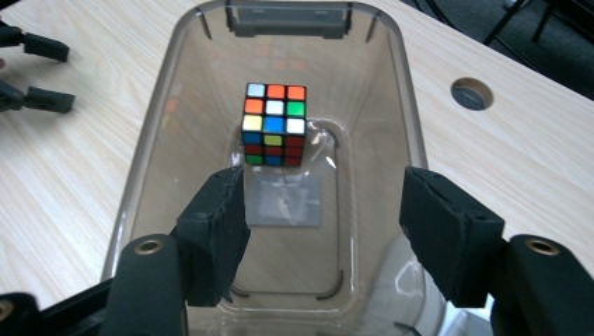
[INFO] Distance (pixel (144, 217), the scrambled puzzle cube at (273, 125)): 130 mm
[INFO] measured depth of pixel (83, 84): 363 mm
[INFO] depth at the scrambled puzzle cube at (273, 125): 261 mm
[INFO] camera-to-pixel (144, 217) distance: 167 mm
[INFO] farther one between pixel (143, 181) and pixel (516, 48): pixel (516, 48)
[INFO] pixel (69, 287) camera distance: 263 mm
